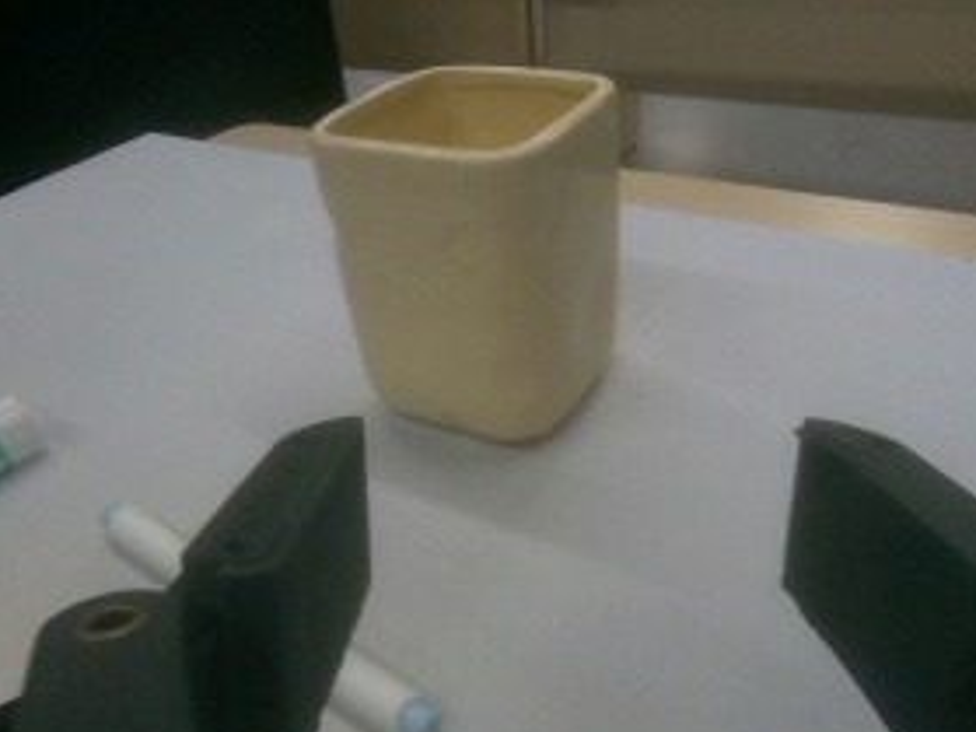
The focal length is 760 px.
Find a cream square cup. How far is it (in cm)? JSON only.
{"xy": [467, 159], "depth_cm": 21.7}
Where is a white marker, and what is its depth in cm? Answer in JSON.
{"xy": [390, 709], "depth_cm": 19.3}
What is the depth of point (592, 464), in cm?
27.3
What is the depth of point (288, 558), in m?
0.070
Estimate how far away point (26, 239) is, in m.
0.470
